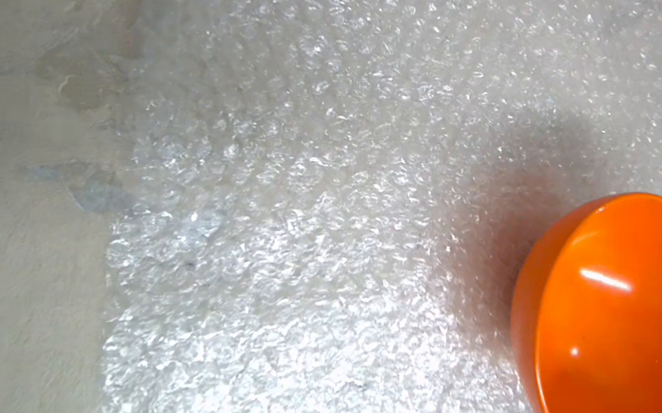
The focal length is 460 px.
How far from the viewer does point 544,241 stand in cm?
18.9

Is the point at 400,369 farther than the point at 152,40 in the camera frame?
Yes

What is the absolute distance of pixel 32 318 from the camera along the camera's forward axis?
0.193 metres

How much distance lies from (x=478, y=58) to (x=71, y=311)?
19.3 centimetres

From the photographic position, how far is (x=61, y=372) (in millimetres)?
198

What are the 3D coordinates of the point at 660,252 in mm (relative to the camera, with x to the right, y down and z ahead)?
(157, 21, 201)

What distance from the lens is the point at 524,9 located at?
21.1cm

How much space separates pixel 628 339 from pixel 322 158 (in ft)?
0.572

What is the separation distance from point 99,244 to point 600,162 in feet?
0.784

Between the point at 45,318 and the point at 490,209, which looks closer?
the point at 45,318

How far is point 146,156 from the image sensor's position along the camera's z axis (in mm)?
189

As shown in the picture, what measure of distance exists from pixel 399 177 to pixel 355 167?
21 mm

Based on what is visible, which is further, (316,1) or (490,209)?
(490,209)

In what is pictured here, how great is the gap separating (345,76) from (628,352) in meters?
0.188

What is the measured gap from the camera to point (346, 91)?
199 millimetres

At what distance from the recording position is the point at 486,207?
0.222 m

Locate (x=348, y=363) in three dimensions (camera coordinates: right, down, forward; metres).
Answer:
(0.010, 0.065, 0.219)

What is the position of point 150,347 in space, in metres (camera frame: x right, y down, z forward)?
(-0.067, 0.049, 0.202)

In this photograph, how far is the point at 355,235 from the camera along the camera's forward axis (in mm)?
211

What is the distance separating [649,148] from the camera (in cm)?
24.2

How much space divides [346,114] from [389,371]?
0.113 m
